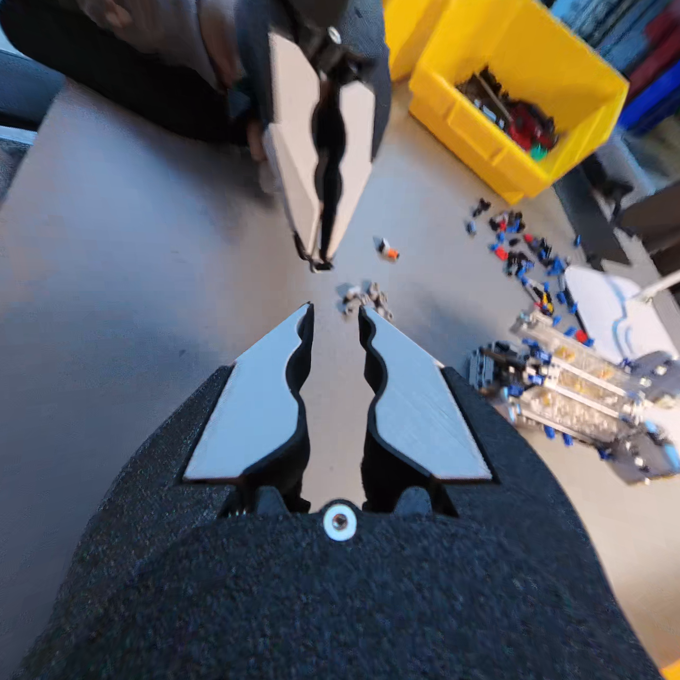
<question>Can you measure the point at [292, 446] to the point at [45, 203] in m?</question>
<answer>0.23 m</answer>
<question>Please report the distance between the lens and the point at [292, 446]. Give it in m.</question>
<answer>0.07 m</answer>
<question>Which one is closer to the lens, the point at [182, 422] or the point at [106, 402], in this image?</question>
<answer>The point at [182, 422]</answer>
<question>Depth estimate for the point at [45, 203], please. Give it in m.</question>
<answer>0.17 m</answer>
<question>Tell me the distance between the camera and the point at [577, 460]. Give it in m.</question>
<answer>0.24 m</answer>
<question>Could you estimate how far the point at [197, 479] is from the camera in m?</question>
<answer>0.06 m</answer>
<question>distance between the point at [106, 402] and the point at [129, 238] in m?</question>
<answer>0.11 m</answer>
